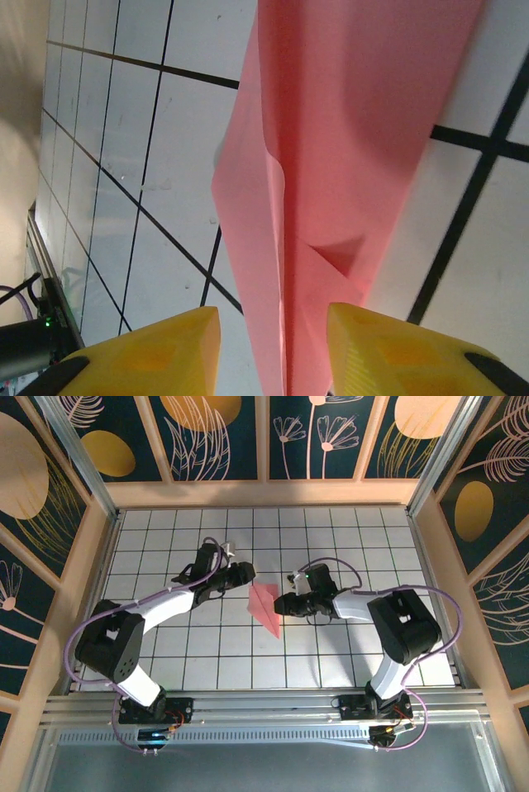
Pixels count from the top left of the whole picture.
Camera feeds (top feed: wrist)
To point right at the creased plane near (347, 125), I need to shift 27mm to the right and 45mm up.
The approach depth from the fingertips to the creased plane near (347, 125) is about 47mm.
